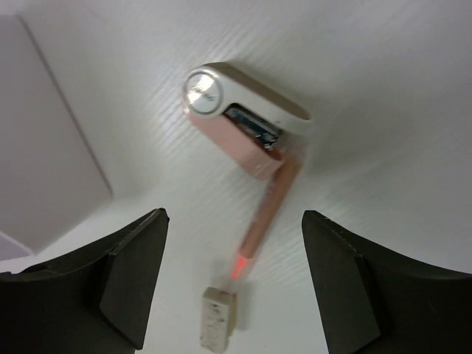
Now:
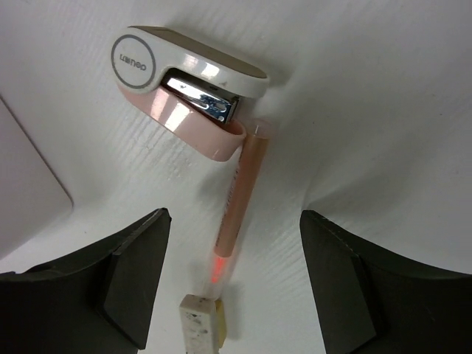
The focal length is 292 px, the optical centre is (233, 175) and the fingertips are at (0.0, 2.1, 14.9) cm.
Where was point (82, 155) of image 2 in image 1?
[129, 156]
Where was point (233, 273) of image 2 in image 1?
[250, 273]
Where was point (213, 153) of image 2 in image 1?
[256, 172]
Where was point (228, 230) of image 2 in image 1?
[254, 236]
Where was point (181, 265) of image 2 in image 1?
[205, 260]
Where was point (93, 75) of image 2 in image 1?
[155, 90]
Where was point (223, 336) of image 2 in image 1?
[233, 326]
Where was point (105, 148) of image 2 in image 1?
[152, 152]
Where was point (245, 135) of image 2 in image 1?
[284, 161]
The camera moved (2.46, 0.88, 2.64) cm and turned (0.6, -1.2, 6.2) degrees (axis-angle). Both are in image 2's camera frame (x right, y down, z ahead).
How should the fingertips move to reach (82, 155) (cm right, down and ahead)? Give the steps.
Match in image 1: (129, 156)
Lens distortion: small
Without the rotation = (129, 156) rotated by (-0.6, 1.2, -6.2) degrees = (135, 170)
Shift in x = 135 - 82 = 53 px
Pixels from centre = 135 - 233 = -98 px
Depth = (focal length × move right - pixels from centre × move ahead) / shift = (292 × 2.46 - (-98) × 2.64) / 53 = (718.32 - (-258.72)) / 53 = 977.04 / 53 = 18.4 cm
Right of the camera = (x - centre x) × depth / focal length = (82 - 233) × 18.4 / 292 = -9.5 cm
Down from the camera = (y - centre y) × depth / focal length = (155 - 175) × 18.4 / 292 = -1.3 cm
Offset = (right, down, depth) - fingertips = (-9.5, -1.3, 18.4) - (0.0, 2.1, 14.9) = (-9.5, -3.4, 3.5) cm
Between the fingers? no
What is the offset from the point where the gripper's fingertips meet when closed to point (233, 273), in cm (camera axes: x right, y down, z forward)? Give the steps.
Match in image 1: (250, 273)
Lens distortion: small
Without the rotation = (250, 273) rotated by (-0.6, 1.2, -6.2) degrees = (267, 274)
Shift in x = 267 - 233 = 34 px
Pixels from centre = 267 - 233 = 34 px
Depth = (focal length × move right - pixels from centre × move ahead) / shift = (292 × 2.46 - 34 × 2.64) / 34 = (718.32 - 89.76) / 34 = 628.56 / 34 = 18.5 cm
Right of the camera = (x - centre x) × depth / focal length = (233 - 233) × 18.5 / 292 = 0.0 cm
Down from the camera = (y - centre y) × depth / focal length = (273 - 175) × 18.5 / 292 = 6.2 cm
Offset = (right, down, depth) - fingertips = (0.0, 6.2, 18.5) - (0.0, 2.1, 14.9) = (0.0, 4.1, 3.6) cm
Between the fingers? no
